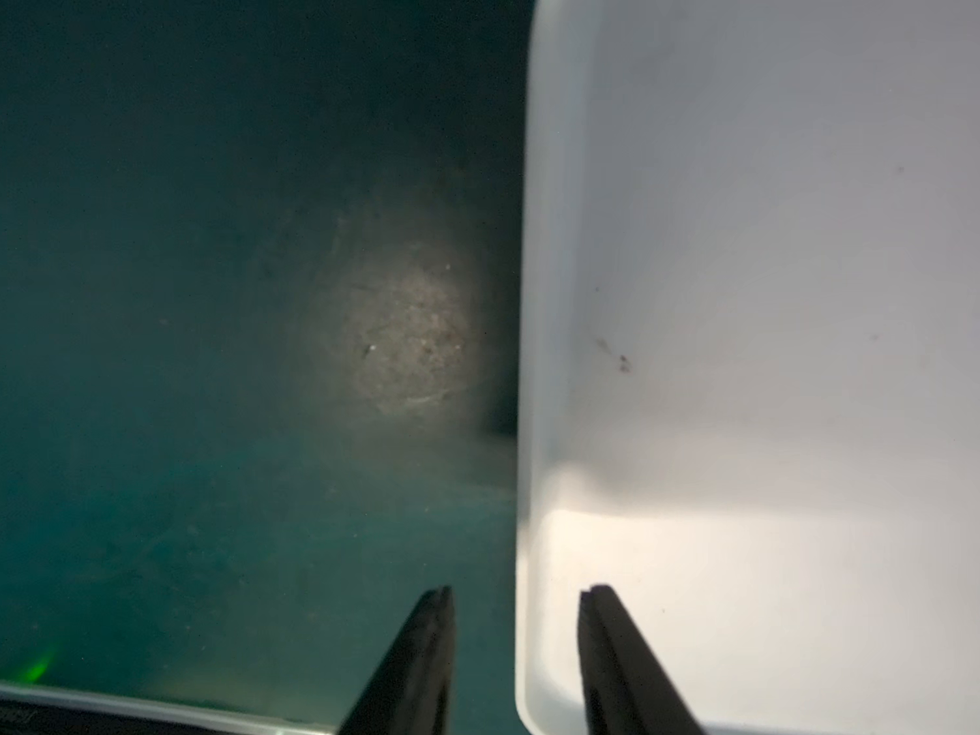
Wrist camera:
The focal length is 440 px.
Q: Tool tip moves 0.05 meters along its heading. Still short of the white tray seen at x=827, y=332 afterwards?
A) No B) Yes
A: A
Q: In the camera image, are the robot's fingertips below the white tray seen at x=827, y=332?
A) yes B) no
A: A
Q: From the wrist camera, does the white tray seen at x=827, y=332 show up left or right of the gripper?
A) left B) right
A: B
